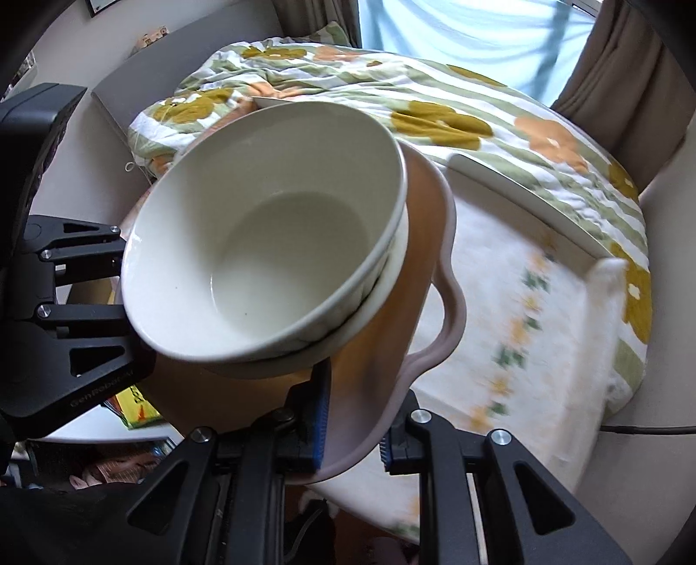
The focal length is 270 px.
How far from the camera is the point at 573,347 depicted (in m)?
0.232

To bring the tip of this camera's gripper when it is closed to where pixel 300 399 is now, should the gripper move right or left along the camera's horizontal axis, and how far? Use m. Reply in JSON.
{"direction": "left", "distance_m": 0.019}

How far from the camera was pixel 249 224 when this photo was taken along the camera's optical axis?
0.136 metres

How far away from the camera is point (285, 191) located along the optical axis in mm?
139

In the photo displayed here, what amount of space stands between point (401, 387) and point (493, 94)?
3.915ft

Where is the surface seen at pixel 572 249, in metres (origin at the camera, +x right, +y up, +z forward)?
(0.314, 0.065, 0.272)

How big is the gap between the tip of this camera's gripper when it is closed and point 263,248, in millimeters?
75

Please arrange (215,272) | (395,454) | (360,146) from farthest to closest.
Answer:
1. (215,272)
2. (360,146)
3. (395,454)

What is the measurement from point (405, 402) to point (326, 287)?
5.9 centimetres

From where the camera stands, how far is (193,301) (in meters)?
0.112

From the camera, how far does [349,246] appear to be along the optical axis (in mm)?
123

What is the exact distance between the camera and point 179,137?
25.38 inches

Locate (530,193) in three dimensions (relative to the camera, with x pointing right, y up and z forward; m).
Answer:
(0.241, 0.137, 0.275)

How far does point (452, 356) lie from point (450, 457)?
7.88 inches

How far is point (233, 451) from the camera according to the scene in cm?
6.7

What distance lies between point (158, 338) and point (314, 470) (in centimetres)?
7.0

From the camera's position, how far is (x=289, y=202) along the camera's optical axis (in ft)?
0.451

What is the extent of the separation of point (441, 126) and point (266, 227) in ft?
2.519

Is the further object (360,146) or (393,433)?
(360,146)

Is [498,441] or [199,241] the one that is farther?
[199,241]

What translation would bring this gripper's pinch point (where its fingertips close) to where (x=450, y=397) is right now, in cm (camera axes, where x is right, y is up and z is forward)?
(9.7, -6.1, 10.1)

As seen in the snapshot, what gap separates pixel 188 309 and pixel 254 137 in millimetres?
93

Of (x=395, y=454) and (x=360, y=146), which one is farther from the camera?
(x=360, y=146)

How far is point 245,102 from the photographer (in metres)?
0.371

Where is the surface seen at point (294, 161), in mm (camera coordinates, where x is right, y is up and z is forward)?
(-29, 73, 129)

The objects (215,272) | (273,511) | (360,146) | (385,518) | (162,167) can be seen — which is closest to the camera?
(273,511)

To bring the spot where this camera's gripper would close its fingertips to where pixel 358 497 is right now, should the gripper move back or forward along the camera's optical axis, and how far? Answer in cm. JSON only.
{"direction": "forward", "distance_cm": 7.0}
